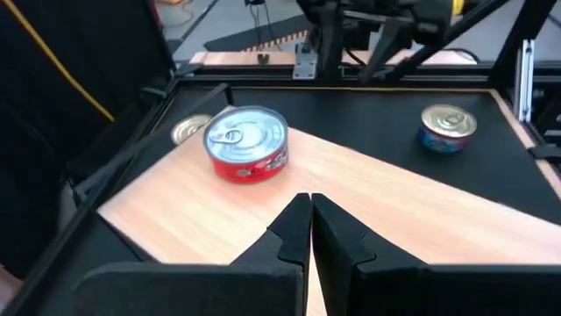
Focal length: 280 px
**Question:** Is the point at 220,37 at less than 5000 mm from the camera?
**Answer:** Yes.

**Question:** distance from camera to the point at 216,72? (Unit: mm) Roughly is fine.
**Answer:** Roughly 742 mm.

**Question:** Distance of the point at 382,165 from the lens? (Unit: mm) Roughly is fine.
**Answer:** 287 mm or so.

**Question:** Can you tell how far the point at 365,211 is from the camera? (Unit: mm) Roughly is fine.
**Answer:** 251 mm, roughly.

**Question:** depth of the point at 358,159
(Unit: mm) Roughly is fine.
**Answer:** Depth: 296 mm.

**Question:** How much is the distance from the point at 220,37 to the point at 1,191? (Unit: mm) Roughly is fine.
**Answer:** I'd say 2536 mm.

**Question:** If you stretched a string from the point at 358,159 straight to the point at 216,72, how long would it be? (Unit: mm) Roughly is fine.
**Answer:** 563 mm

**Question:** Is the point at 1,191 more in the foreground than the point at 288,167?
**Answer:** No.

